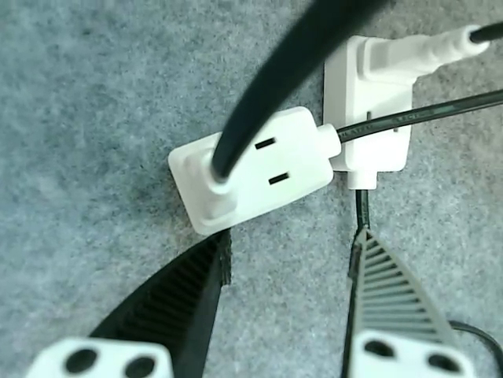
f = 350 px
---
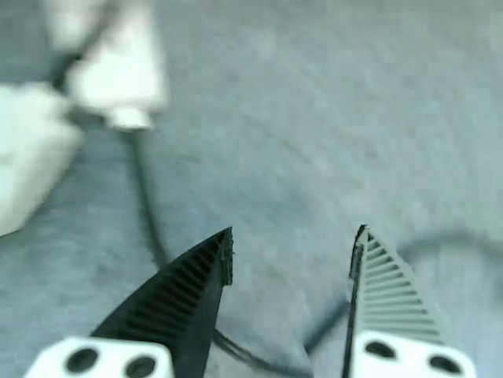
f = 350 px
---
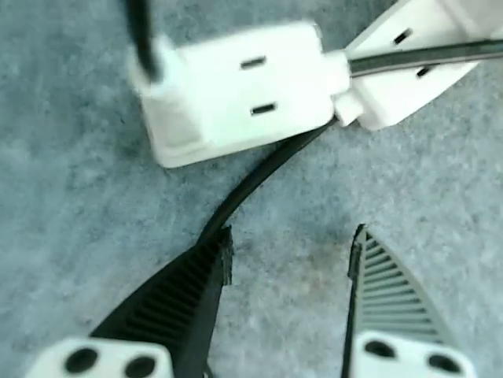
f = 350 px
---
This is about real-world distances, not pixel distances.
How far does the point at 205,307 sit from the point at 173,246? Close to 3 cm.
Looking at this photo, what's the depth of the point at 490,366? Approximately 15 cm.
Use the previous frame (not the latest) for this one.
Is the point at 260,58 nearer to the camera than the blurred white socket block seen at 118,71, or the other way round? The closer one is the blurred white socket block seen at 118,71.
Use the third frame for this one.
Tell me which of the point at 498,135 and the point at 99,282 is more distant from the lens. I think the point at 498,135.
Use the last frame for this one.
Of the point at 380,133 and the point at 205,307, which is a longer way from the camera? The point at 380,133, it's more distant.
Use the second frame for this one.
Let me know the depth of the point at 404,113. The depth is 15 cm.
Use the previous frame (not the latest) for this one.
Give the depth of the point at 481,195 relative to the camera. I'd estimate 15 cm.
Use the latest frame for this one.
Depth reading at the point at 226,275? 12 cm or so.
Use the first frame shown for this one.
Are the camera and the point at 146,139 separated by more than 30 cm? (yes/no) No
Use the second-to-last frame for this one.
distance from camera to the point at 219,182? The point at 219,182 sits about 14 cm away.
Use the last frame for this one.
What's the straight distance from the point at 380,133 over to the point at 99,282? roughly 11 cm
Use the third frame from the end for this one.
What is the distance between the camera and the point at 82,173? 12 cm.
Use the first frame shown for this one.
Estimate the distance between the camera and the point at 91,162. Roughly 12 cm from the viewpoint.
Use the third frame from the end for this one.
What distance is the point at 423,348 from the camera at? Its depth is about 7 cm.
